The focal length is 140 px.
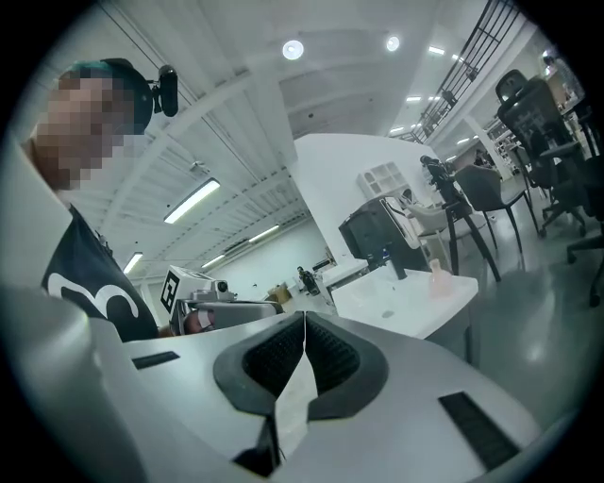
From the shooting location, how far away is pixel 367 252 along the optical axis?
72.59 inches

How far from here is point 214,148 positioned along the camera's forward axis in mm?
1526

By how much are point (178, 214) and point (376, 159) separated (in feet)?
13.653

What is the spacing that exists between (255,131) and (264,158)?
1.886ft

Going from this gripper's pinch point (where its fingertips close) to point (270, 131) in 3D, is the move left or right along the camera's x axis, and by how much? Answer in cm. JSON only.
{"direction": "left", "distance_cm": 46.0}

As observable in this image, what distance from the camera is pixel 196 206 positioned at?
2.330m

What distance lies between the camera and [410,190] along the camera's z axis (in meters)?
2.405

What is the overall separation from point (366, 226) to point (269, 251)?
3758 mm

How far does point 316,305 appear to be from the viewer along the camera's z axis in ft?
10.851

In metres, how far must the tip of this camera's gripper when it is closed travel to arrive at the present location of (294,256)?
4.696

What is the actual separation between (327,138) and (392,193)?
6.966 feet

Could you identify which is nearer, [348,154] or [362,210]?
[362,210]

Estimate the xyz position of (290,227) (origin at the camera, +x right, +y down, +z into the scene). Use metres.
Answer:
(-0.492, -0.467, 4.946)

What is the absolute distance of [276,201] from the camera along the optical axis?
376.3cm

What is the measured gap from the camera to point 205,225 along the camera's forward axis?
110.85 inches

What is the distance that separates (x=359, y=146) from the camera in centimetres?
304.0

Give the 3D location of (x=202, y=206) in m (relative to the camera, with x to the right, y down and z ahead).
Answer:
(-2.020, -0.697, 2.437)

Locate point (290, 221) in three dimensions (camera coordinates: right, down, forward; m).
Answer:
(-0.499, -0.710, 5.010)

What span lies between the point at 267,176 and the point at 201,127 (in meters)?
1.598

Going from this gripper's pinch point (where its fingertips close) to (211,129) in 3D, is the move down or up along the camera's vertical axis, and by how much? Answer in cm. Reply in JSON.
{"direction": "up", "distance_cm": 139.0}

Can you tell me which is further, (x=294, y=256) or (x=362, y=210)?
(x=294, y=256)

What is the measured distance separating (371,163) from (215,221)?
3.789 meters

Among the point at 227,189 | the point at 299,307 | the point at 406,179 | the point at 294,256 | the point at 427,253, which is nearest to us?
the point at 427,253

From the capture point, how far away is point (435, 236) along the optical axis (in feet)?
3.629

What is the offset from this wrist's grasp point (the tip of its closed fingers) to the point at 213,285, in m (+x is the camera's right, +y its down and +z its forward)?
(-0.137, 0.017, 0.093)

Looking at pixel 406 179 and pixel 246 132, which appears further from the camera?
pixel 406 179

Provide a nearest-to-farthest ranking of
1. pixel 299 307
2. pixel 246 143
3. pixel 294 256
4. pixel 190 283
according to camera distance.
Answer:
pixel 190 283 < pixel 246 143 < pixel 299 307 < pixel 294 256
